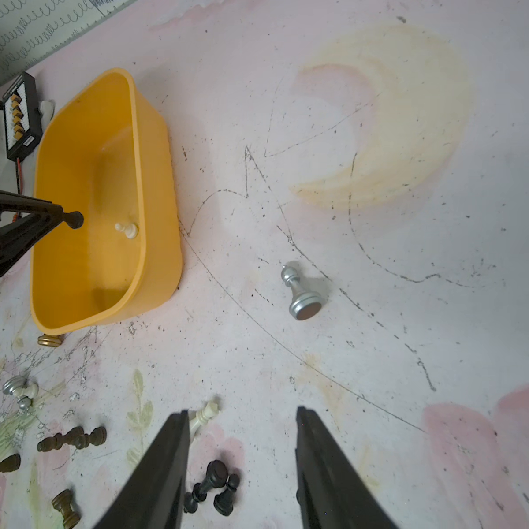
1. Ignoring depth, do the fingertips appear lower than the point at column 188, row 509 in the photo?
No.
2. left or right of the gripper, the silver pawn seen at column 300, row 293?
Confirmed: right.
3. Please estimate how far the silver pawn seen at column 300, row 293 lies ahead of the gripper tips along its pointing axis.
11.8 centimetres forward.
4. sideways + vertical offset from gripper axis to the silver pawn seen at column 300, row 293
It's 4.4 centimetres right and 2.9 centimetres down.
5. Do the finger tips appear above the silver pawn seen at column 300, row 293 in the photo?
No.
